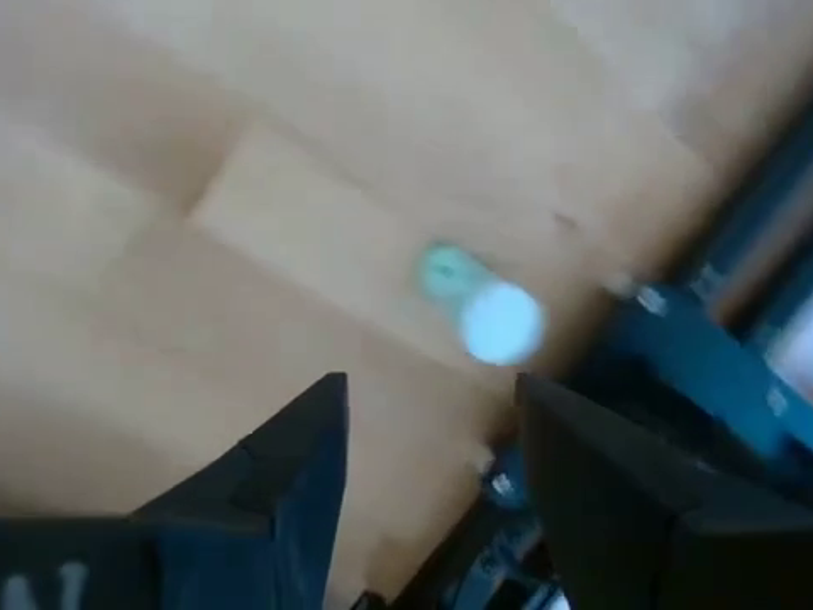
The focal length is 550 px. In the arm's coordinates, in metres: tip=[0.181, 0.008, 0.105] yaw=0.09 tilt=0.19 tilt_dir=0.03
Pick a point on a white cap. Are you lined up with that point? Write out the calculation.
White cap: pixel (502, 321)
Where the gripper would land: (358, 240)
Offset right in the image ≈ 0.039 m
Offset up in the image ≈ -0.014 m
Image right, in the arm's axes = (cos(yaw), sin(yaw)) = (cos(0.09), sin(0.09)) = (0.996, 0.090)
Image up, in the arm's axes = (-sin(yaw), cos(yaw)) = (-0.090, 0.996)
Move = offset right × image right + offset up × image up = 0.039 × (0.996, 0.090) + (-0.014) × (-0.090, 0.996) = (0.040, -0.010) m
Target = tip + move = (0.181, 0.008) + (0.040, -0.010) = (0.221, -0.002) m
Distance to move = √(0.040² + (-0.010)²) = 0.041 m
Lined up (within 0.02 m)? 0.041 ≥ 0.02, so no
